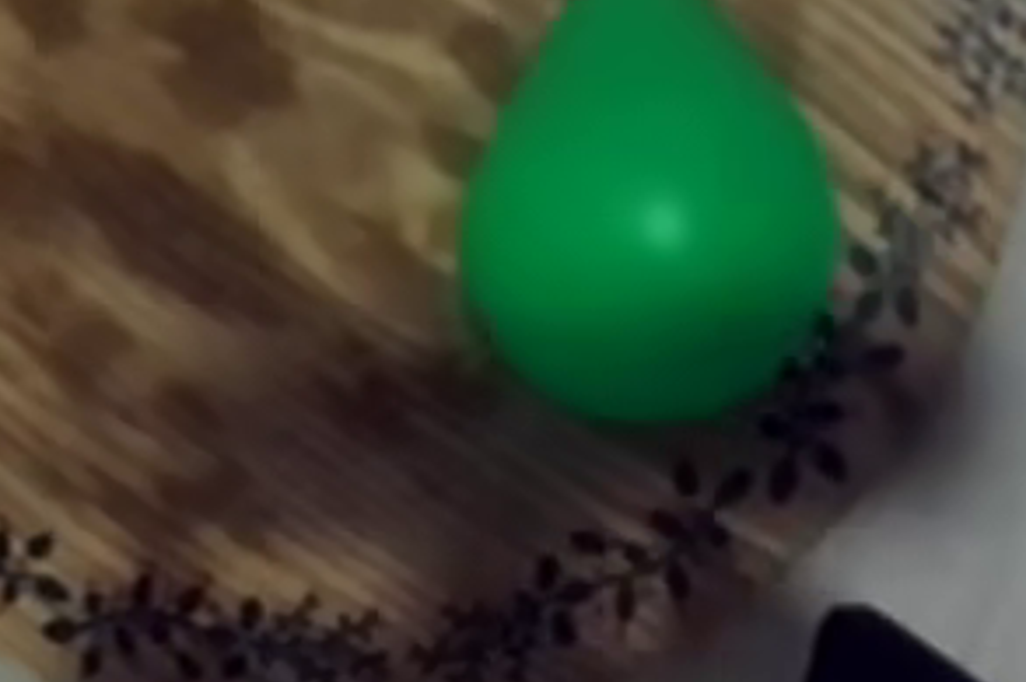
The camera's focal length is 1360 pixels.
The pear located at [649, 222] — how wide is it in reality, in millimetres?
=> 68
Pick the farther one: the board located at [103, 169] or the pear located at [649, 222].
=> board
